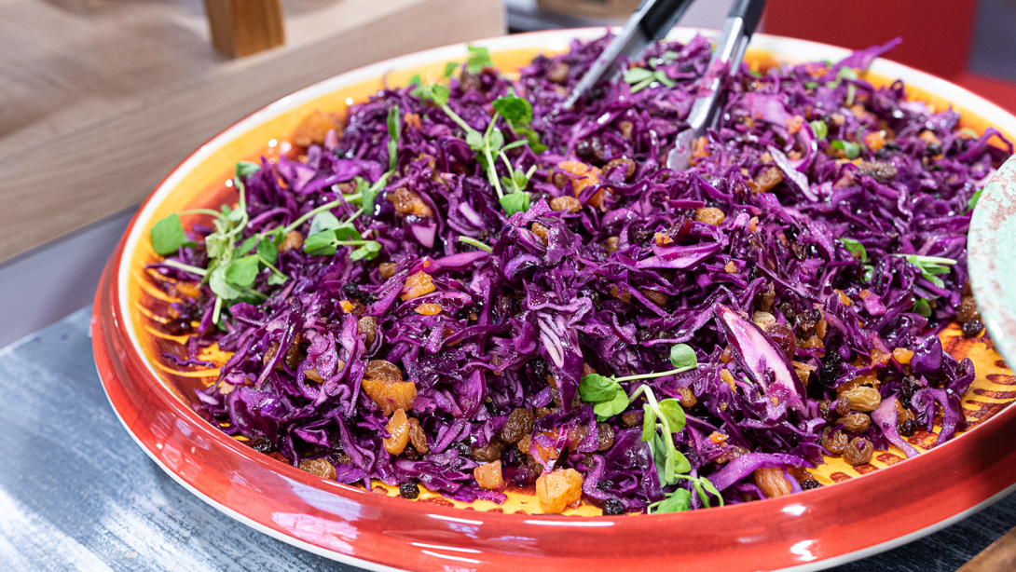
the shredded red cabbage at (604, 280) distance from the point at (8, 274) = 0.344 meters
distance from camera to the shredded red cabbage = 0.368 meters
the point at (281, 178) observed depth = 0.488 meters
